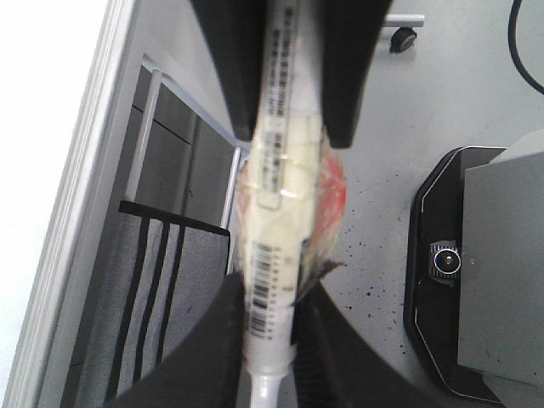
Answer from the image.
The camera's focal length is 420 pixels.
the surface at (347, 377) range from camera (inches) ... 2.7
sensor-to-surface at (455, 275) distance (inches) ... 31.9
Distance (the surface at (22, 127), the surface at (455, 275)) (inches) ... 30.3
